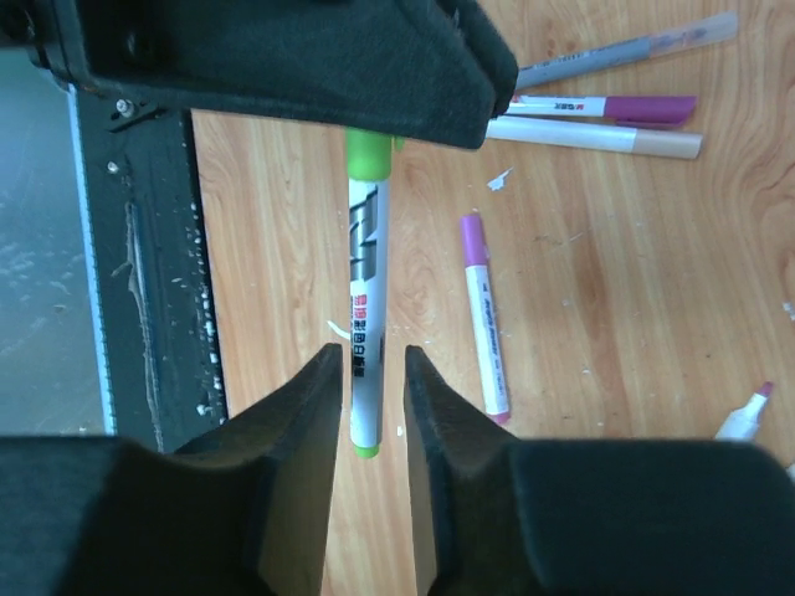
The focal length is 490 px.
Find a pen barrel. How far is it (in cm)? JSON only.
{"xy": [368, 198], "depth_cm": 11.6}
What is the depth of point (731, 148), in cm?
24.2
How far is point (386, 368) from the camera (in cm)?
31.4
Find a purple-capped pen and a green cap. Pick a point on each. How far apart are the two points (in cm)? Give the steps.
Purple-capped pen: at (630, 111), depth ~ 25.2 cm
Green cap: at (368, 148), depth ~ 11.0 cm
Gap in the image plane ~ 14.5 cm
Depth gap = 25.2 - 11.0 = 14.2 cm
Total distance = sqrt(gap in the image plane**2 + depth gap**2) = sqrt(14.5**2 + 14.2**2) = 20.3 cm
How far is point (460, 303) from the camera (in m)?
0.30
